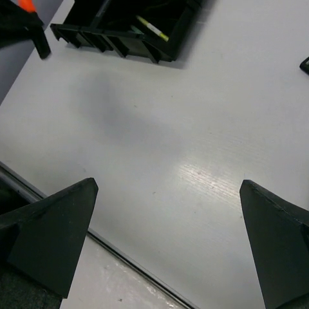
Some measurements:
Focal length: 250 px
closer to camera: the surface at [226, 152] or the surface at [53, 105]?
The surface at [226, 152]
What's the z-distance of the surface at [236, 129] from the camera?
Approx. 15 in
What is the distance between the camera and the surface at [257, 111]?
Approx. 15 in
